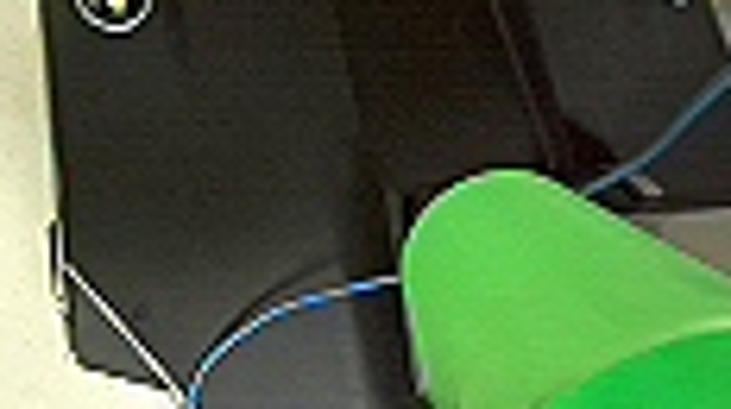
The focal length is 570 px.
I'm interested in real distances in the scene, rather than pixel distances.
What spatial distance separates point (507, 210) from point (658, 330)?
0.059 m

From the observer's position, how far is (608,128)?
531 mm

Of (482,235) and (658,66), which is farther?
(658,66)

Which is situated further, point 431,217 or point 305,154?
point 305,154

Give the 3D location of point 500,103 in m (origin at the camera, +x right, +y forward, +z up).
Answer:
(0.127, 0.538, 0.095)

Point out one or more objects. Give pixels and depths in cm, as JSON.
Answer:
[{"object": "bright green bowl", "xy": [582, 305], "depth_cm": 11.6}]

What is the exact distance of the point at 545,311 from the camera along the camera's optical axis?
11.9 cm

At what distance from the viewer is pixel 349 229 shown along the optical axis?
422mm

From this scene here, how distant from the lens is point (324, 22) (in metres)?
0.451

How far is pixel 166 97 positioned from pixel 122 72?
3.6 cm

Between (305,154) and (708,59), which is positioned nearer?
(305,154)

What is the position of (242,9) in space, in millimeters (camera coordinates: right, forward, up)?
(-96, 435, 153)

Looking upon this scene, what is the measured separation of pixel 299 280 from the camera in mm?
408

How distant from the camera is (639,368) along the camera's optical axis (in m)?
0.167

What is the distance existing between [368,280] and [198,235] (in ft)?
0.408

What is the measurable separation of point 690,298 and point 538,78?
45.4 centimetres

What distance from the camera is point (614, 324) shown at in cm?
10.8

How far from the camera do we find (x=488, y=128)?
0.528m
